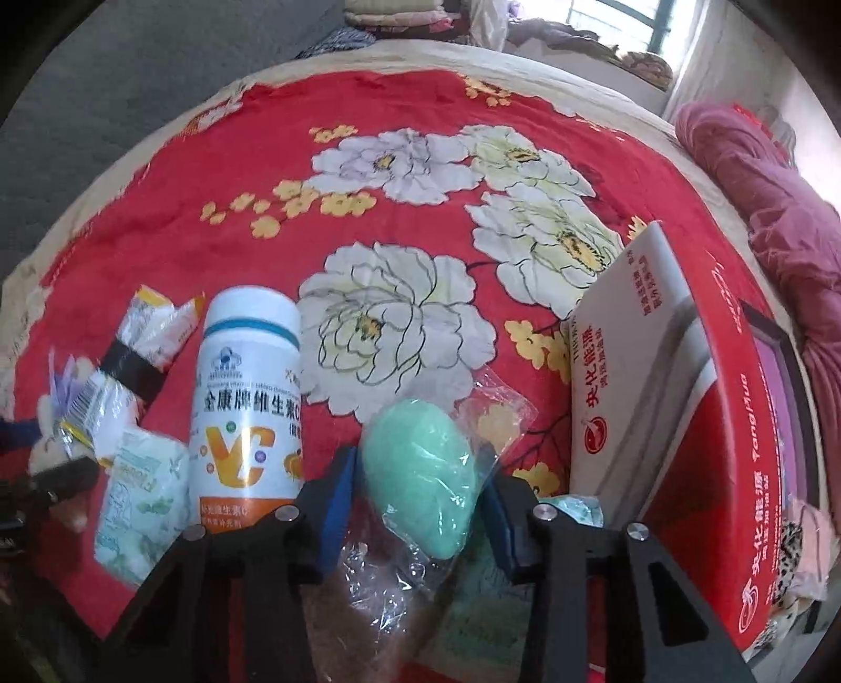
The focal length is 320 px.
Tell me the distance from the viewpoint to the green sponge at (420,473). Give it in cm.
9.4
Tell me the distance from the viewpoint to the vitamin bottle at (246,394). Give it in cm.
10.5
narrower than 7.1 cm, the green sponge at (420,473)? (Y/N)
Y
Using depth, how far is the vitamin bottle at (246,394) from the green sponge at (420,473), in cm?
6.7
